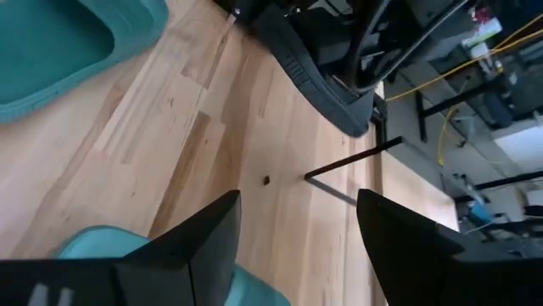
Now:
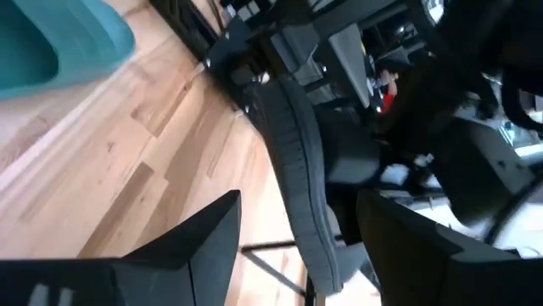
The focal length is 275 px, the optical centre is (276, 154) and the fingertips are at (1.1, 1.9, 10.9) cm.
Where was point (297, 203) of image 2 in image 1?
[304, 87]
